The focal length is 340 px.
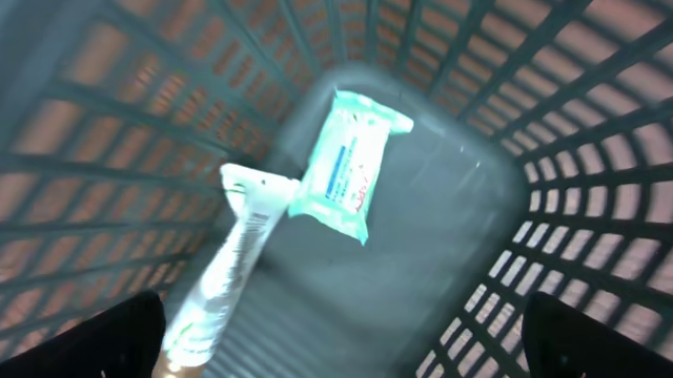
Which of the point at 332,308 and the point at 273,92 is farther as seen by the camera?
the point at 332,308

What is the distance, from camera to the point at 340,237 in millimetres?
332

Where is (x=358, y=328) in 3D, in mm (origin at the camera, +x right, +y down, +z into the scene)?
(20, 133, 327)

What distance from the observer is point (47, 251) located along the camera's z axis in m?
0.178

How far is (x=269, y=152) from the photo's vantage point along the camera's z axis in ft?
1.087

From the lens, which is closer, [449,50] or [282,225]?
[449,50]

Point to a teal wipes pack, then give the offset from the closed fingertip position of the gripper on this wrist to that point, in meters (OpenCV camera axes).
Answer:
(347,167), offset (0.010, -0.053, 0.208)

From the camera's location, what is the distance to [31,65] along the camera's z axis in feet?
0.398

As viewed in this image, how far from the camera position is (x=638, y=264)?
17.1 cm

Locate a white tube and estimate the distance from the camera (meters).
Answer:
[227,267], 0.288 meters

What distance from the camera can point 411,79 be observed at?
11.67 inches

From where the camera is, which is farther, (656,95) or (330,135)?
(330,135)

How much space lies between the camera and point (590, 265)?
19.9cm

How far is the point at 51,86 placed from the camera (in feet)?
0.428

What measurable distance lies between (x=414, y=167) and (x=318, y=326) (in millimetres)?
180

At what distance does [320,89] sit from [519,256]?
229 millimetres

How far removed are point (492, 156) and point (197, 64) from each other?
0.258 m

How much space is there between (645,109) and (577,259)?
0.309 ft

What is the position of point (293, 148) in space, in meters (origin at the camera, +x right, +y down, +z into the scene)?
(-0.044, -0.041, 0.343)
